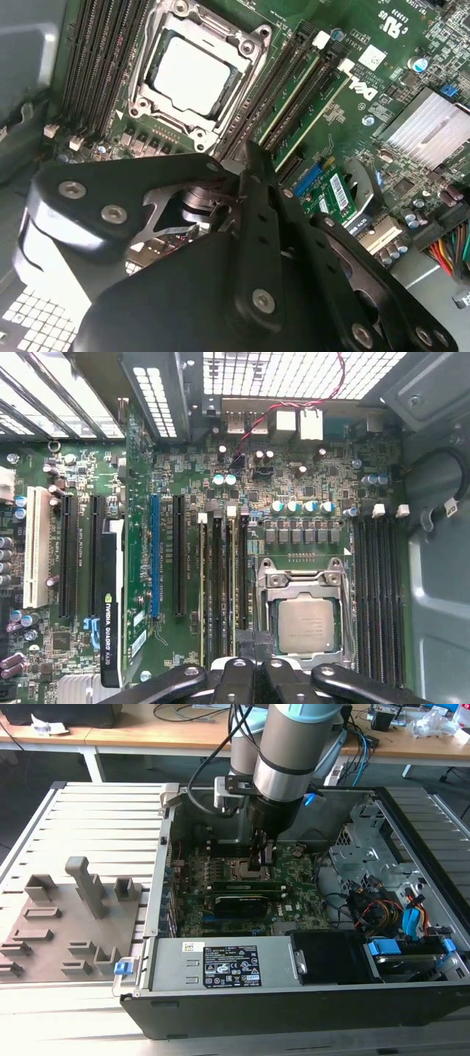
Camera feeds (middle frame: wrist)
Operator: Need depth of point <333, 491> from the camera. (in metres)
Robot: Point <333, 491> sits about 0.238m away.
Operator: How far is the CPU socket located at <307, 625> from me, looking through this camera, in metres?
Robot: Depth: 0.221m.
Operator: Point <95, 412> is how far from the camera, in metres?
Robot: Depth: 0.180m.
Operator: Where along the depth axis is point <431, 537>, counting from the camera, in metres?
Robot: Looks like 0.221m.
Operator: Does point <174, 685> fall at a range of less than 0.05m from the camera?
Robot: nope
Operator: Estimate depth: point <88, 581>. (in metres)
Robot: Approximately 0.216m.
